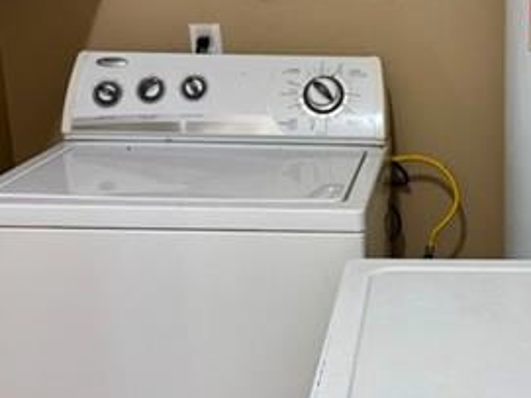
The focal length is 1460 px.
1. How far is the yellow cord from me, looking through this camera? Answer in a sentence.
The z-distance from the camera to the yellow cord is 3.25m.
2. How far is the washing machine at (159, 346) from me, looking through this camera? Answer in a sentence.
The z-distance from the camera to the washing machine at (159, 346) is 2.57m.
